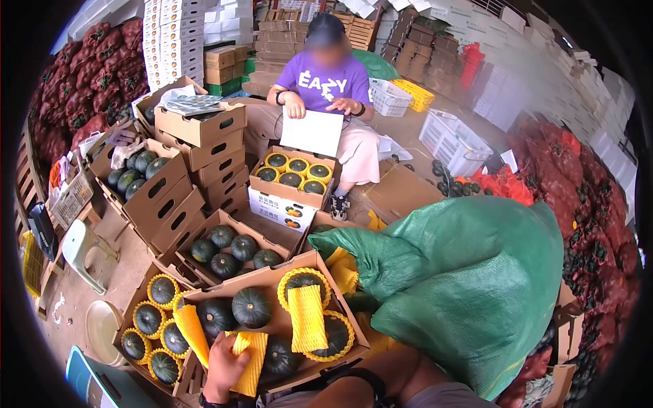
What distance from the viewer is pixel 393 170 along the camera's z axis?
133.2 centimetres

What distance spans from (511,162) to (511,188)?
500mm

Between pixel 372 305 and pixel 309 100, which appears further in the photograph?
pixel 309 100

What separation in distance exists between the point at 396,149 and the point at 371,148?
0.816 metres

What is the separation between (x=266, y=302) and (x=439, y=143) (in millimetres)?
1751

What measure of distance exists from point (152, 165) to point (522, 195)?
2.458m

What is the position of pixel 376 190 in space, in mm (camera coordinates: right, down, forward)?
(244, -59, 1181)

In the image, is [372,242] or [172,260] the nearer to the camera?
[372,242]

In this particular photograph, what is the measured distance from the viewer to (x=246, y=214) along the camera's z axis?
981mm

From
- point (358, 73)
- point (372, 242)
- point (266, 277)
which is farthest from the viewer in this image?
point (358, 73)

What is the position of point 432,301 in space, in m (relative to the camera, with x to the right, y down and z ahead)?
(0.169, 0.172, 0.298)

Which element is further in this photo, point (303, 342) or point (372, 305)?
point (372, 305)

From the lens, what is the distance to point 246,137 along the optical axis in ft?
3.353

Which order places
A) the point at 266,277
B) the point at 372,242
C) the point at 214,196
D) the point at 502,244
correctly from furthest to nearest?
1. the point at 214,196
2. the point at 372,242
3. the point at 266,277
4. the point at 502,244

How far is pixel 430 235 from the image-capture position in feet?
1.610

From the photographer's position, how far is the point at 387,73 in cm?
224.5

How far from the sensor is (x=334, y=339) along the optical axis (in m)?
0.364

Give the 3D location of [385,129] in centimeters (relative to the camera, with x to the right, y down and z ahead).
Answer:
(53.1, -71.6, 198.8)

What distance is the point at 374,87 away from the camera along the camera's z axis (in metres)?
2.008

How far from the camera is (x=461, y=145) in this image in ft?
4.546

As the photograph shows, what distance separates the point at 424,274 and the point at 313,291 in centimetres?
26.9

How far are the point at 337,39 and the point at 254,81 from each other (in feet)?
3.253

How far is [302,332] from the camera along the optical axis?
359 millimetres
